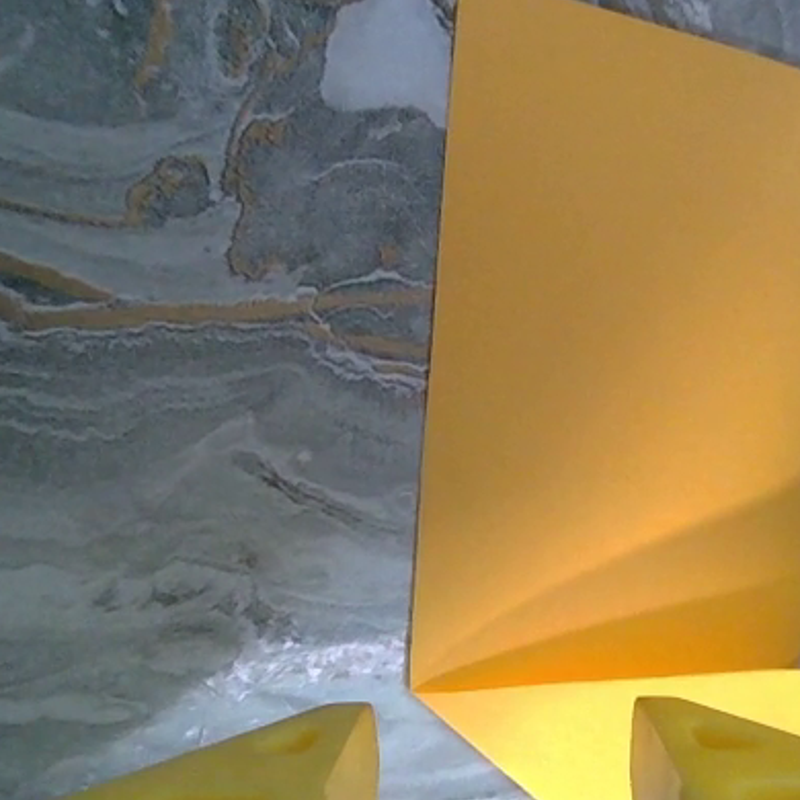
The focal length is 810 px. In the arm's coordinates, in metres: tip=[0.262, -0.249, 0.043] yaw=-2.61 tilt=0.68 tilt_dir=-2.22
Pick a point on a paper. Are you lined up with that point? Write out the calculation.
Paper: pixel (663, 193)
Going straight down, the gripper lands at: (375, 649)
Offset right in the picture ~ 0.054 m
Offset up in the picture ~ 0.066 m
Picture right, in the arm's axes = (cos(yaw), sin(yaw)) = (cos(-2.61), sin(-2.61)) = (-0.862, -0.507)
Picture up, in the arm's axes = (-sin(yaw), cos(yaw)) = (0.507, -0.862)
Move = offset right * picture right + offset up * picture up = 0.054 * (-0.862, -0.507) + 0.066 * (0.507, -0.862) = (-0.013, -0.084) m
Goal = tip + move = (0.262, -0.249) + (-0.013, -0.084) = (0.249, -0.333) m
Length of the move = sqrt((-0.013)**2 + (-0.084)**2) = 0.085 m
Lined up (within 0.02 m)? 0.085 >= 0.02, so no
